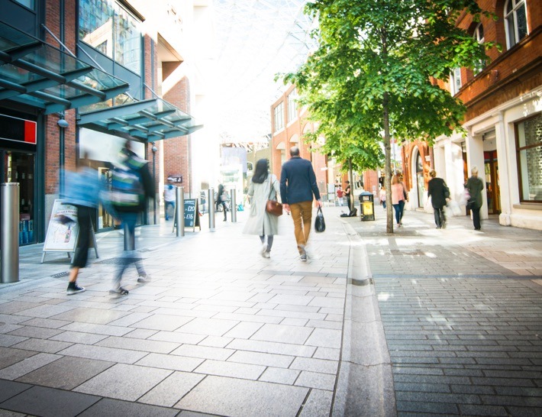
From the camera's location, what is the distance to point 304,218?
6691 millimetres

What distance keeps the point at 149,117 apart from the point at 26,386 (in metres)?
11.9

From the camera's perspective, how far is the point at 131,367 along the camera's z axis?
2615 mm

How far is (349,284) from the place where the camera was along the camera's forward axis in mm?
5051

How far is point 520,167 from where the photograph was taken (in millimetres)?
11977

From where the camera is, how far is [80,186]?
181 inches

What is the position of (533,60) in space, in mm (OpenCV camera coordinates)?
(6707, -3767, 9719)

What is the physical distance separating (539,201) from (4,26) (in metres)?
13.6

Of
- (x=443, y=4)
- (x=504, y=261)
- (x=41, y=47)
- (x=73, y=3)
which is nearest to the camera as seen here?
(x=504, y=261)

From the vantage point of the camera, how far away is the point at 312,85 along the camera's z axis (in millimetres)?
10484

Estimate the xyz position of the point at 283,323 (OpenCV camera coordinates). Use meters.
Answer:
(0.12, 1.06, 3.51)

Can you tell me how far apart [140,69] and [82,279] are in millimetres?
12415

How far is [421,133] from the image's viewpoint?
11.6 meters

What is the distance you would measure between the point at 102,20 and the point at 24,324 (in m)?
12.7

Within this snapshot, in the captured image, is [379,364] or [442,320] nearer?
[379,364]

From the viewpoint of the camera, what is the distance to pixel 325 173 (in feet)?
156

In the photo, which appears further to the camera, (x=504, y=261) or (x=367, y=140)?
(x=367, y=140)

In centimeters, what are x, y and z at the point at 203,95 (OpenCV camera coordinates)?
(-547, -912, 3088)

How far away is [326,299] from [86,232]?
3.06 m

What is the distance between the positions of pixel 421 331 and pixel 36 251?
28.5 ft

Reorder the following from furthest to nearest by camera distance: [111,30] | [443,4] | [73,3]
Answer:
[111,30], [73,3], [443,4]

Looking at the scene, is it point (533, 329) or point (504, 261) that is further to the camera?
point (504, 261)

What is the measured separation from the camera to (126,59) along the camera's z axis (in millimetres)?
14609
